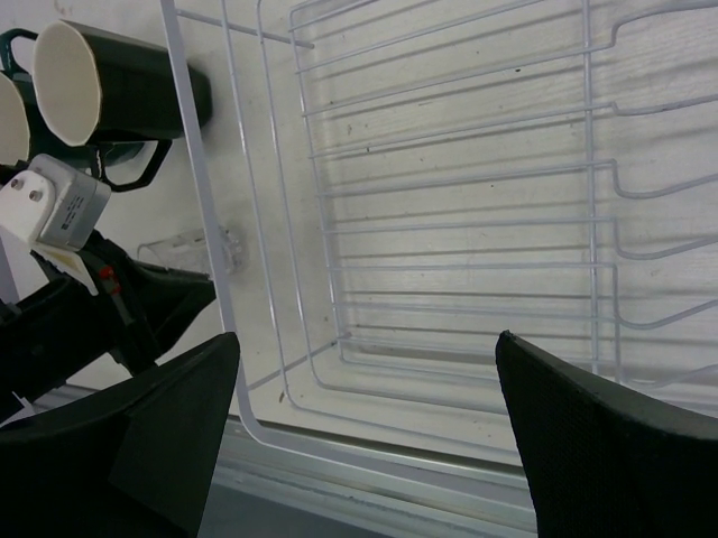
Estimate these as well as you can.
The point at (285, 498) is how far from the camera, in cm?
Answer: Depth: 47.3 cm.
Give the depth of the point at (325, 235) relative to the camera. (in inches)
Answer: Estimated at 14.5 in.
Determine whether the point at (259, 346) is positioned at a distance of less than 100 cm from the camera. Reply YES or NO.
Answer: YES.
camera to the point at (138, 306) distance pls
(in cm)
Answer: Around 30.2 cm.
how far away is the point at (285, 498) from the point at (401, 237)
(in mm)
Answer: I'd say 323 mm.
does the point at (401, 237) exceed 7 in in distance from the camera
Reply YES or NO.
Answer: YES.
